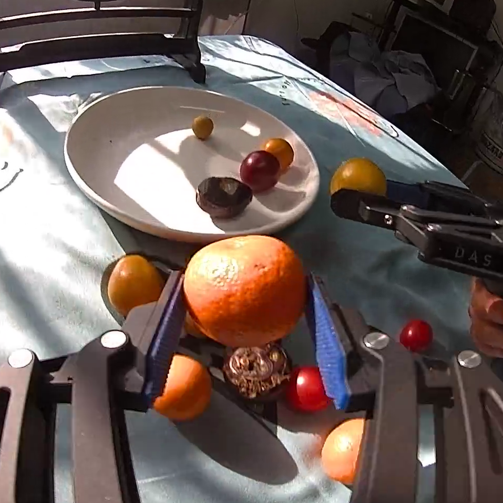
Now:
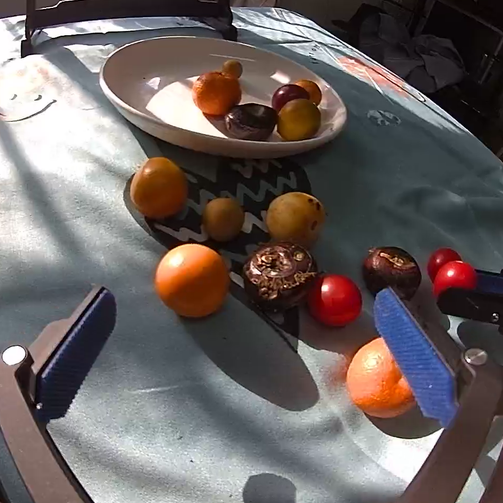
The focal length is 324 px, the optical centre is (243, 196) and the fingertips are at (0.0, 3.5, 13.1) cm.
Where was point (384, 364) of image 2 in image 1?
[353, 449]
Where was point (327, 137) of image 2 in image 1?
[300, 209]
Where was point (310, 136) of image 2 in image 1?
[282, 207]
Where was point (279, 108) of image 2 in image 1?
[249, 181]
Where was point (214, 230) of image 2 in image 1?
[193, 328]
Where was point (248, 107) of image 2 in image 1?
[219, 182]
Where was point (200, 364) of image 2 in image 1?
[193, 455]
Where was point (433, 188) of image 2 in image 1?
[405, 248]
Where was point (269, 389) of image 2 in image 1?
[254, 470]
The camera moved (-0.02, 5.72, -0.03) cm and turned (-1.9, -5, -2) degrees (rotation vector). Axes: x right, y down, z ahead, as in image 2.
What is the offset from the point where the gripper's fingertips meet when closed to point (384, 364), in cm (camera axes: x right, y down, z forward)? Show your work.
In image 1: (353, 449)
Lens distortion: too large to triangulate
Estimated depth ≈ 13.1 cm
Right of the camera ≈ 6.8 cm
Down from the camera ≈ 8.1 cm
Offset = (right, down, depth) − fingertips = (6.8, 8.1, 13.1) − (0.0, 3.5, 13.1) = (6.8, 4.6, 0.0) cm
Between the fingers? no
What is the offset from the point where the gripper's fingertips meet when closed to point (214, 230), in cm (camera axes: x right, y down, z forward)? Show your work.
In image 1: (193, 328)
Lens distortion: too large to triangulate
Estimated depth ≈ 19.7 cm
Right of the camera = (x − centre x) × depth / focal length = (214 − 243) × 19.7 / 324 = -1.8 cm
Down from the camera = (y − centre y) × depth / focal length = (230 − 196) × 19.7 / 324 = 2.1 cm
Offset = (right, down, depth) − fingertips = (-1.8, 2.1, 19.7) − (0.0, 3.5, 13.1) = (-1.8, -1.4, 6.6) cm
Between the fingers? no
